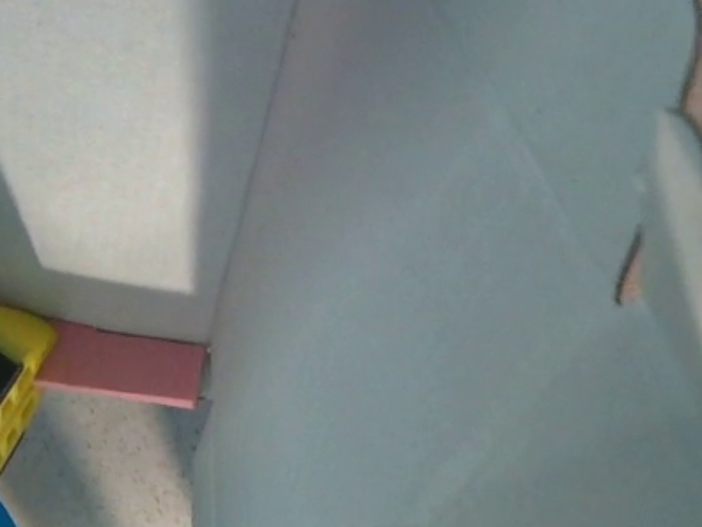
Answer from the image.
closer one? the spot at pixel (59, 279) / the spot at pixel (98, 483) -> the spot at pixel (59, 279)
does the spot at pixel (57, 495) sit closer to the lens than the spot at pixel (64, 231) does
Return a boolean. -> false
How far are the spot at pixel (52, 375) and the spot at pixel (64, 231) from each other? -> 0.054 m
What's the camera's distance to the spot at pixel (114, 252)? -> 0.262 m
Quick one: depth of the spot at pixel (52, 375)? -> 0.266 m
What distance is the spot at pixel (16, 130) from the camera at? -> 0.232 m
What distance separates the spot at pixel (57, 495) from the spot at pixel (59, 279)? -> 0.368 m
